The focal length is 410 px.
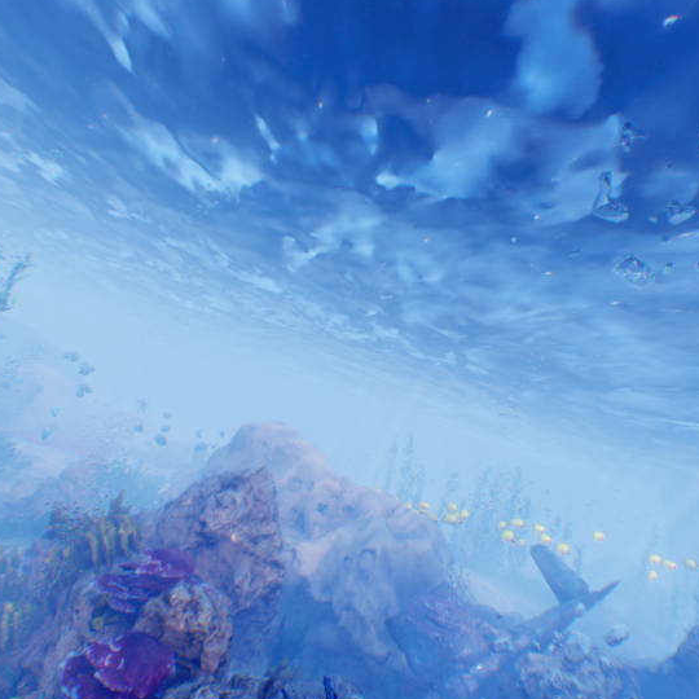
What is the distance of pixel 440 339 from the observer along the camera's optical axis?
892 inches

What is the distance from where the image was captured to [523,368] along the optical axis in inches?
881

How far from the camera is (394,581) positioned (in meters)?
13.9

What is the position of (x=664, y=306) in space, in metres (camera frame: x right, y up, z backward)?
(9.56, 1.30, -11.99)

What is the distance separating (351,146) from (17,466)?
1920 centimetres

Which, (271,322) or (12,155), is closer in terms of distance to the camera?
(12,155)

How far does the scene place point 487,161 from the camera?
9.24m

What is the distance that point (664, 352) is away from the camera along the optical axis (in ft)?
48.5

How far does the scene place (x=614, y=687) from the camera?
10098 millimetres

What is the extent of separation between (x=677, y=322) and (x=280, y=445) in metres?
15.5

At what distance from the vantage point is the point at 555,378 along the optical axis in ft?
72.7

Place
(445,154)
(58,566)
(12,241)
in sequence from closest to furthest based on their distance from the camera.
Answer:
(58,566)
(445,154)
(12,241)

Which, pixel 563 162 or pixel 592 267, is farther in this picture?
pixel 592 267

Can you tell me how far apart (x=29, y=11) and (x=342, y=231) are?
908 centimetres

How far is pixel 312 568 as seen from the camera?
40.8ft

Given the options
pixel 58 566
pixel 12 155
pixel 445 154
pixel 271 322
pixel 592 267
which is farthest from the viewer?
pixel 271 322

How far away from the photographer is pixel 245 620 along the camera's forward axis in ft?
28.9

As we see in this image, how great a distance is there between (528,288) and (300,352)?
30.8 m

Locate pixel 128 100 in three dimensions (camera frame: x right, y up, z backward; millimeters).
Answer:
(-5982, 6791, -12039)

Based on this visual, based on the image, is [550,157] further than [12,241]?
No

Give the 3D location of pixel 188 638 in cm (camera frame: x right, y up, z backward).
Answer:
(-195, -354, -506)

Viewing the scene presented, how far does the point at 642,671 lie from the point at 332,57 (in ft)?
60.6

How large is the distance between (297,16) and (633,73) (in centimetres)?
578
